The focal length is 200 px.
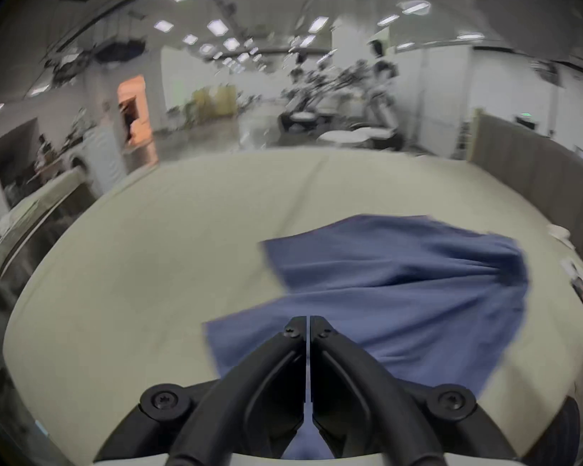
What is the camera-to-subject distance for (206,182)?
0.608 metres

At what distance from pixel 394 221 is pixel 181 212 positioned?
1.627ft

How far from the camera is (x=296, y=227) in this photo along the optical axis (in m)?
0.396

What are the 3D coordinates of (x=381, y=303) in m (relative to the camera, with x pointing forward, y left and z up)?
(0.225, -0.111, -0.088)

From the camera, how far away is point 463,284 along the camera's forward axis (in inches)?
8.83

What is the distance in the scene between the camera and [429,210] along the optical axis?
1.448ft

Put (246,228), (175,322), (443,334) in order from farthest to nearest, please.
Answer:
(246,228)
(175,322)
(443,334)

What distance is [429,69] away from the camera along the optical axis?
188.8 cm

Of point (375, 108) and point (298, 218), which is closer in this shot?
point (298, 218)

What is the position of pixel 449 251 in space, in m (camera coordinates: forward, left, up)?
(0.290, -0.284, -0.035)

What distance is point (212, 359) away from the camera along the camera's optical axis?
19.8 centimetres

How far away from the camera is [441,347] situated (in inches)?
6.71

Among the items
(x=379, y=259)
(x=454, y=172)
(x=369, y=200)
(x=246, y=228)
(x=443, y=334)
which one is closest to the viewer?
(x=443, y=334)

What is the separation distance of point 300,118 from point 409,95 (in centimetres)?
202.1

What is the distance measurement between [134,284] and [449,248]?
1.868 feet

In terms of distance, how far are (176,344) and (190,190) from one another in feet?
1.569

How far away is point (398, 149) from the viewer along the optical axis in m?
2.176

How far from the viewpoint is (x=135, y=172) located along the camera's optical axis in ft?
2.726

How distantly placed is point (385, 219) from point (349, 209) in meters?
0.090

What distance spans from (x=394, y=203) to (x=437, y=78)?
312.7cm

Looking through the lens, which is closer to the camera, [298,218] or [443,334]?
[443,334]

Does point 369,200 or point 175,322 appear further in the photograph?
point 369,200

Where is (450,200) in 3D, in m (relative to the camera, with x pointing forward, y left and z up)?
(0.487, -0.486, 0.099)
